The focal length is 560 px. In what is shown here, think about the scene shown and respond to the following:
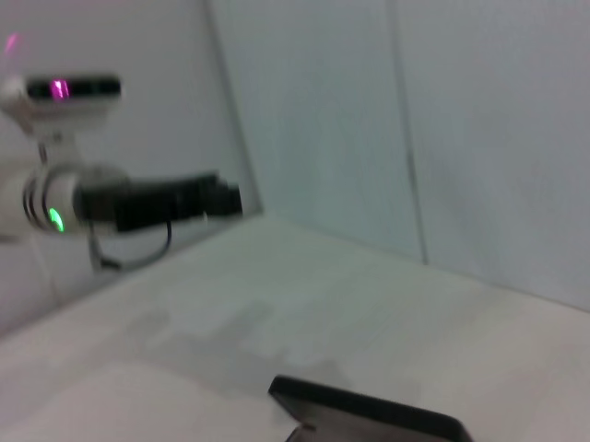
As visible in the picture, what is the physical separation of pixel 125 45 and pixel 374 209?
1.497 feet

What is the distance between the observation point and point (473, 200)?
0.64m

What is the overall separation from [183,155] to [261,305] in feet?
1.16

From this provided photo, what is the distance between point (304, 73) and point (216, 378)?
436 millimetres

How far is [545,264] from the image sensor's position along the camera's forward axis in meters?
0.60

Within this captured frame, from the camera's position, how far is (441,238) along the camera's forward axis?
2.312 feet

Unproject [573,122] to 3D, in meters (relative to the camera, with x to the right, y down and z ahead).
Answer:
(0.246, -0.090, 0.509)

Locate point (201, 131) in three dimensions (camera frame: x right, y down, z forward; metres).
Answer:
(-0.174, -0.159, 0.972)

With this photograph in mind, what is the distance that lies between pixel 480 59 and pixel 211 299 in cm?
45.0

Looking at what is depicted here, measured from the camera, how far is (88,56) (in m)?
0.83

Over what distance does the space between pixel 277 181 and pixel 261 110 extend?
12.6 cm

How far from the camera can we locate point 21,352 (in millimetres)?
733

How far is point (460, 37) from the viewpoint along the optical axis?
56.7cm

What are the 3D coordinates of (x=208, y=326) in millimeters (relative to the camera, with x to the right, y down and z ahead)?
(-115, 130, 696)

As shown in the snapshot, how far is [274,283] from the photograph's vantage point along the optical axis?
2.518 ft

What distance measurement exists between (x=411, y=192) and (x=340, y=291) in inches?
6.10

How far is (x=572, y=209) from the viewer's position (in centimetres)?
54.6

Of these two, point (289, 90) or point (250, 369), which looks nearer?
point (250, 369)

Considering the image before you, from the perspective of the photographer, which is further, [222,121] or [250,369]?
[222,121]

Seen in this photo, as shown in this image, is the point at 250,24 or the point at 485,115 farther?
the point at 250,24

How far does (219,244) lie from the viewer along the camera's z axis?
3.092ft
